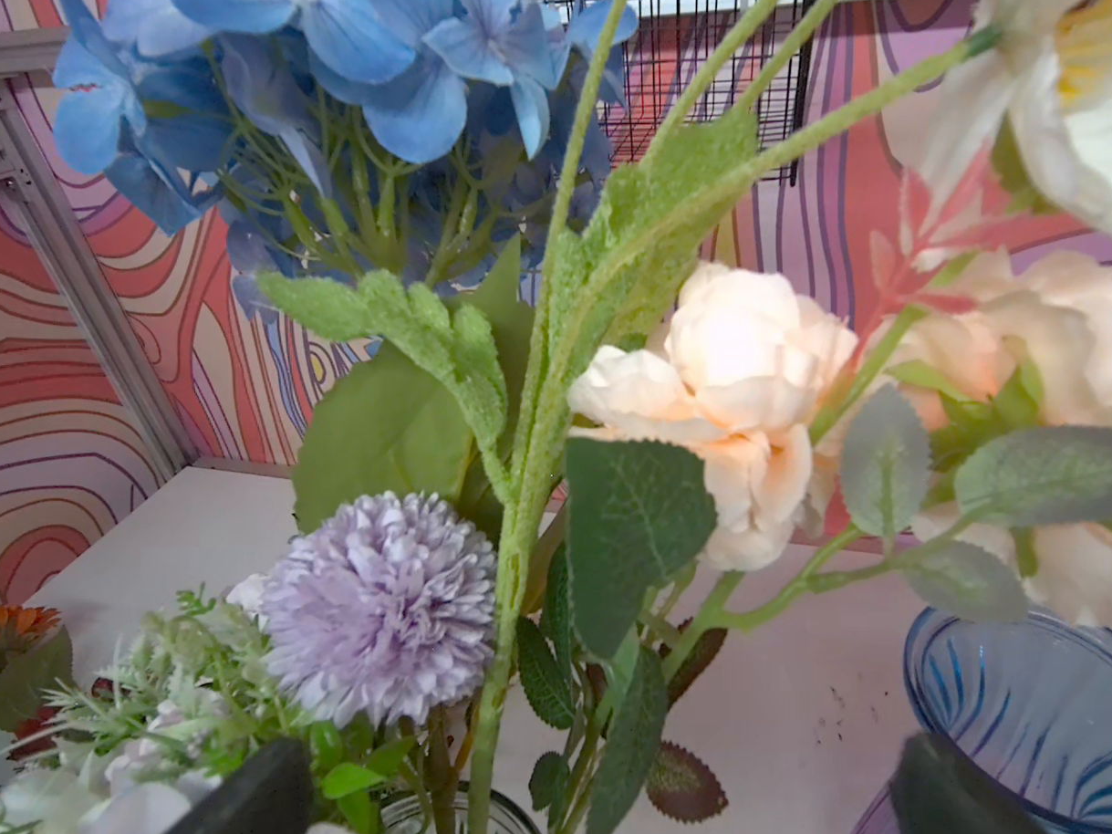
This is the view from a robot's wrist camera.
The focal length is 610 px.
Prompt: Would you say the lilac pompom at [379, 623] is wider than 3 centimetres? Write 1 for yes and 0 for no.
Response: 1

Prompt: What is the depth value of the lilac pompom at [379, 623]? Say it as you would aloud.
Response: fifteen centimetres

